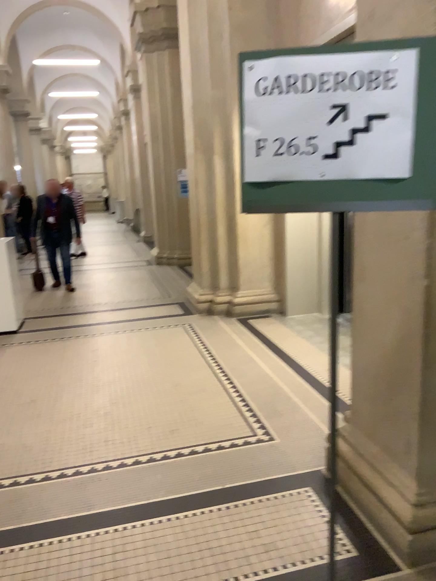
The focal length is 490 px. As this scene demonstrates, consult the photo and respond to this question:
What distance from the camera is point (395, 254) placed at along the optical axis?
6.35ft

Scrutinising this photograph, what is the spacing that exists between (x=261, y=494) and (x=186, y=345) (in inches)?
92.7

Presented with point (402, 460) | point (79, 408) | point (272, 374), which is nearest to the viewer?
point (402, 460)

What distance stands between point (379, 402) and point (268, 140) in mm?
1407

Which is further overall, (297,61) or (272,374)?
(272,374)

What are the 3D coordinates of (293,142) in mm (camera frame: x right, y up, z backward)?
(188, 371, -1235)

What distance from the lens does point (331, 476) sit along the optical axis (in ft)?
8.16

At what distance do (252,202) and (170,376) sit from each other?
2.81m

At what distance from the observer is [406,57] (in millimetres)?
1142

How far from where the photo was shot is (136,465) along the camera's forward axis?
8.70 ft

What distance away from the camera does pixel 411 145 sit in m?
1.19

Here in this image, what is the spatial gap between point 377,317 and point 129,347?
294cm

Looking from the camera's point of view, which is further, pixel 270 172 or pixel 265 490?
pixel 265 490

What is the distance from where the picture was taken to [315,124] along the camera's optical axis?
47.8 inches

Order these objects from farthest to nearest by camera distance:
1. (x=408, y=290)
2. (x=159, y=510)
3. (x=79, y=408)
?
(x=79, y=408), (x=159, y=510), (x=408, y=290)

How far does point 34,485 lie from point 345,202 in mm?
2193

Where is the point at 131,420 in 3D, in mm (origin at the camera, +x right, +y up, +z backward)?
(-571, -858, -3178)

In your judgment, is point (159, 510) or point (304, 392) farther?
point (304, 392)

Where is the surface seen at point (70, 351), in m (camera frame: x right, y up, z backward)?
(-1.39, -0.59, -4.53)

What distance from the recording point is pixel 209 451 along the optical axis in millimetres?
2771

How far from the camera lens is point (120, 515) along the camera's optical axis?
226 centimetres

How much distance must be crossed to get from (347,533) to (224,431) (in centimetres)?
106

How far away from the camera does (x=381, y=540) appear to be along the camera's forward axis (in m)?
2.02
